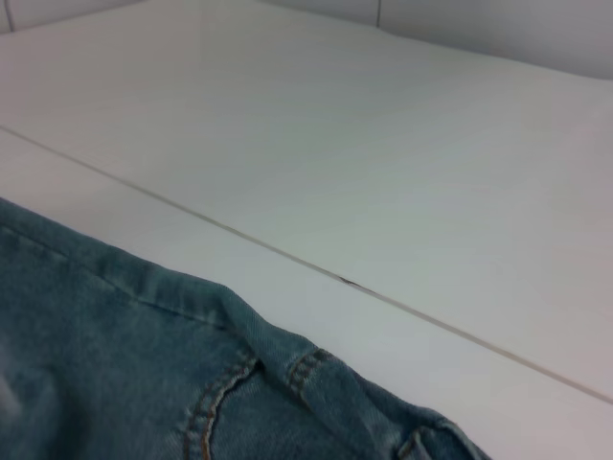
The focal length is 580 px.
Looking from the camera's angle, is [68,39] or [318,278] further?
[68,39]

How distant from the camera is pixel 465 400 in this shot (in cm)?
32.8

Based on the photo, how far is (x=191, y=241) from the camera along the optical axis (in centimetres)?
44.6

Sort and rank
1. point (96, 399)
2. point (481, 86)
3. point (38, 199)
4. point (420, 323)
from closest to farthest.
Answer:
point (96, 399) < point (420, 323) < point (38, 199) < point (481, 86)

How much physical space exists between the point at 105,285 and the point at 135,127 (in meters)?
0.288

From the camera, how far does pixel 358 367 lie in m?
0.345

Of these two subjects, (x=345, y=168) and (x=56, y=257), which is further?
(x=345, y=168)

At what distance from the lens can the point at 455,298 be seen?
40.2 centimetres

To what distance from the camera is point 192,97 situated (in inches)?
27.29

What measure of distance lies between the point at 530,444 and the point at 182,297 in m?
0.213

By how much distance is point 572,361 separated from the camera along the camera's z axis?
0.357 m

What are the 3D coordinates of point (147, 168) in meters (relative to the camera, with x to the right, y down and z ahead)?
(-0.155, -0.059, 0.544)

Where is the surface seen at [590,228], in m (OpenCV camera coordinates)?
(0.229, -0.002, 0.483)

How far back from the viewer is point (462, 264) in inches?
17.08

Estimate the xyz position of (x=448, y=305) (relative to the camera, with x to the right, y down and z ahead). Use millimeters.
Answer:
(92, 50, 395)

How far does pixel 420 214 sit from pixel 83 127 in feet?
1.189

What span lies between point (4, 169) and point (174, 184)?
157mm

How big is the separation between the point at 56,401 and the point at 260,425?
105 millimetres

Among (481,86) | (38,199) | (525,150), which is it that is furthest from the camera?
(481,86)

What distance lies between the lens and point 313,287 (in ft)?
1.329

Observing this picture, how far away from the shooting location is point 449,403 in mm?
326

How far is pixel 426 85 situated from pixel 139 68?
0.378m

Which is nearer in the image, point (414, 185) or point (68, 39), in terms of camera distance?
point (414, 185)
